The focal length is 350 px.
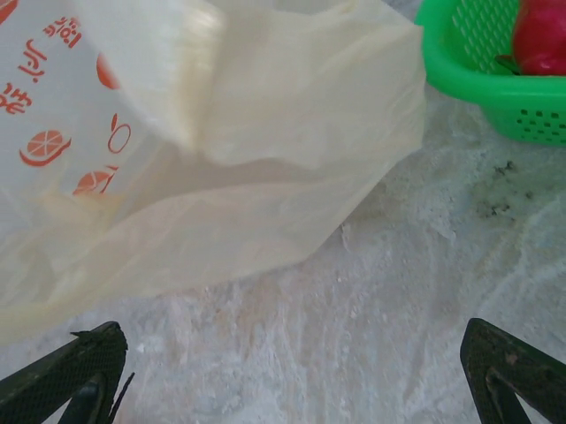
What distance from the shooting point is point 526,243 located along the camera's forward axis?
217mm

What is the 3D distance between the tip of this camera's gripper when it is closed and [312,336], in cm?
18.3

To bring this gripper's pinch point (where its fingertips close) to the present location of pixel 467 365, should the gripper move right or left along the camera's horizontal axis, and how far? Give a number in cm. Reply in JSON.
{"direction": "right", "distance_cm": 4.7}

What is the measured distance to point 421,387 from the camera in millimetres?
214

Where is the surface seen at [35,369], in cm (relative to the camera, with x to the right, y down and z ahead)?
(-4.9, 3.1, 6.6)

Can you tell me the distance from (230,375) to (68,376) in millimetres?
240

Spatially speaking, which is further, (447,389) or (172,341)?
(172,341)

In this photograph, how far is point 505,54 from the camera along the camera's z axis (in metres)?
0.262

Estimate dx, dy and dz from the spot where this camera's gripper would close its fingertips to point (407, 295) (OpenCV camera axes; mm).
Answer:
(83, 24, 147)

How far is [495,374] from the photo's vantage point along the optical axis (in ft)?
0.260

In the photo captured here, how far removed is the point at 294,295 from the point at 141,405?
0.188 meters

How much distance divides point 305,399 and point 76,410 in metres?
0.200

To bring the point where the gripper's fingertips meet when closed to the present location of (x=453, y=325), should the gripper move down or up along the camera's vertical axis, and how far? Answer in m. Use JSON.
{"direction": "down", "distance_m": 0.038}

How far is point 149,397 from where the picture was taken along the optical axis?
324mm

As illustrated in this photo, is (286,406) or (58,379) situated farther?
(286,406)

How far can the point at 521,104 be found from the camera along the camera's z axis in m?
0.164

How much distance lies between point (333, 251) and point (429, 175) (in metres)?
0.097

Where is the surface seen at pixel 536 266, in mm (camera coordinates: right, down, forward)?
(153, 33, 209)

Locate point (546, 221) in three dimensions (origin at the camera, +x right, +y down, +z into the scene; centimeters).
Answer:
(16.4, 0.6, 21.6)

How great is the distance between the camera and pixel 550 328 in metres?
0.194

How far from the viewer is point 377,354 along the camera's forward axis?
236 mm

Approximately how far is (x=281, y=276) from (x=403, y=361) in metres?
0.120

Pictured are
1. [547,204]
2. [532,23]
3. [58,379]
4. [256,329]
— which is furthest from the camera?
[256,329]

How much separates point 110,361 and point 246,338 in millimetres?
220

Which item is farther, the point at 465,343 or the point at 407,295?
the point at 407,295

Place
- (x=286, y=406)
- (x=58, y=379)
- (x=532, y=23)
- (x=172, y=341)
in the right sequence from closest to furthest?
(x=58, y=379), (x=532, y=23), (x=286, y=406), (x=172, y=341)

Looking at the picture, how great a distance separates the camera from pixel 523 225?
22.2 cm
